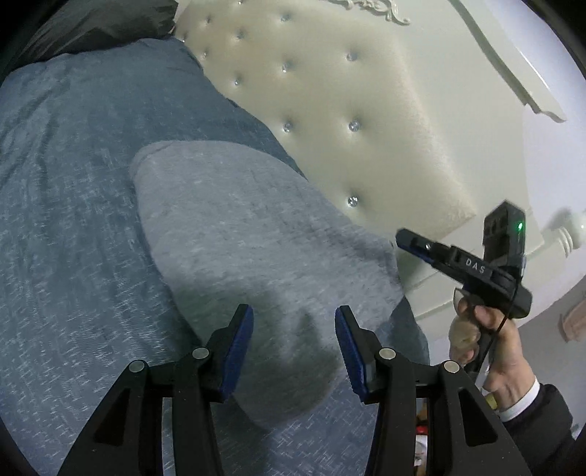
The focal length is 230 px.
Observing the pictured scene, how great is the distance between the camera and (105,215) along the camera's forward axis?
0.607ft

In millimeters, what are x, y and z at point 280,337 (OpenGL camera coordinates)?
(-8, -66, -163)

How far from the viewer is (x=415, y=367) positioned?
69mm

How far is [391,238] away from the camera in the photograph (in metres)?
0.382

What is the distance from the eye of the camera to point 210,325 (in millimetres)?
146

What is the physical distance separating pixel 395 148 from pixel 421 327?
0.363 meters

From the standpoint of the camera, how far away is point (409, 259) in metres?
0.393

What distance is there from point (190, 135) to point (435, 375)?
1.334 ft

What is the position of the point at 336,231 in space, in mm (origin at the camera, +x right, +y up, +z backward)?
(51, 21, -263)

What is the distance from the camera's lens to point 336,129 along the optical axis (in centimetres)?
35.8

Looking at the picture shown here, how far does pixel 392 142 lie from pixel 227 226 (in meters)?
0.294

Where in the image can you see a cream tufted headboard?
(348,92)

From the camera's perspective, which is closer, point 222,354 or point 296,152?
point 222,354

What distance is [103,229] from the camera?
177 millimetres

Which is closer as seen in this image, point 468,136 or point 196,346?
point 196,346

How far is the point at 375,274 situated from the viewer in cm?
26.7

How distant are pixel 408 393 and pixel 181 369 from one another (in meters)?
0.074

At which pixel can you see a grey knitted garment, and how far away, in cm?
(238, 227), 20.7 cm

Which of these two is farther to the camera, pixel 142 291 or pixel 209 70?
pixel 209 70

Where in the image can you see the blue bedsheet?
[66, 220]
